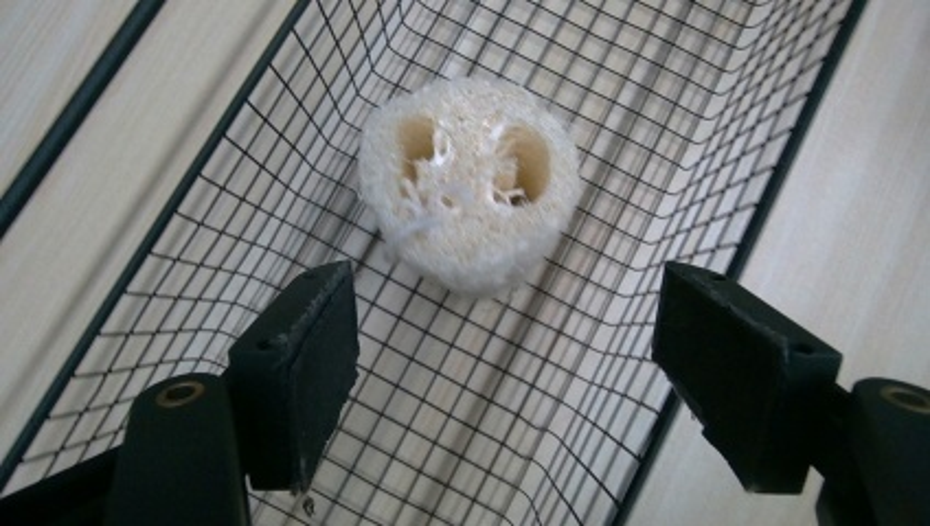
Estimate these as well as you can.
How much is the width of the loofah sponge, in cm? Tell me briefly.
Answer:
A grasp on the loofah sponge requires a jaw opening of about 6.1 cm.
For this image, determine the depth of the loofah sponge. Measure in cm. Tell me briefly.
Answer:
From the lens, the loofah sponge is about 12.9 cm away.
